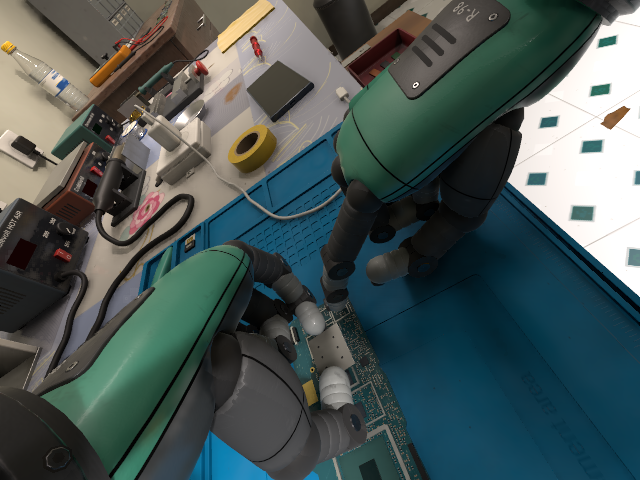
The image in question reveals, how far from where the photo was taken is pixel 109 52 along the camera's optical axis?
1.282 m

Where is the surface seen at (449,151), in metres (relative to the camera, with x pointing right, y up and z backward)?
(0.050, 0.034, -0.120)

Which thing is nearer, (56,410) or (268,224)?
(56,410)

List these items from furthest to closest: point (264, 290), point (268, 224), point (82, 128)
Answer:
point (82, 128), point (268, 224), point (264, 290)

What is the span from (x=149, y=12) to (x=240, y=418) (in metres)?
2.215

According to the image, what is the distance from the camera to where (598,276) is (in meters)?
0.147

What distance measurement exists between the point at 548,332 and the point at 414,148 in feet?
0.360

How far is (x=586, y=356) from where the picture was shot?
0.448 feet

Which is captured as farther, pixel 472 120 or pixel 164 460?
pixel 472 120

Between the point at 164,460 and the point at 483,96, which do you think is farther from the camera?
the point at 483,96

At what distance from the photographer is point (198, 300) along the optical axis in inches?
3.81

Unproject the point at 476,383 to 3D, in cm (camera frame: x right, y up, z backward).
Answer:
(7.6, -7.0, -15.2)

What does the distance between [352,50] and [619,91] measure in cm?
125.8

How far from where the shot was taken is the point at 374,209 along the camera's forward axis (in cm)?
14.0

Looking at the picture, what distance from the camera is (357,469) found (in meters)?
0.159

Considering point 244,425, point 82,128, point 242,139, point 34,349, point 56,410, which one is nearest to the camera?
point 56,410

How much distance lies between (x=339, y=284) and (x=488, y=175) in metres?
0.092

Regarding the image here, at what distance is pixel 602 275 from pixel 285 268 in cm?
15.6

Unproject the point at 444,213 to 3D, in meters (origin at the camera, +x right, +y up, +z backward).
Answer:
(0.061, 0.013, -0.154)

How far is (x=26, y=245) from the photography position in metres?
0.464

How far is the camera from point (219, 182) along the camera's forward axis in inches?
16.25

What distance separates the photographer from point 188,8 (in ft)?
4.347

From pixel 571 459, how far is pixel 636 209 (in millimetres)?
931
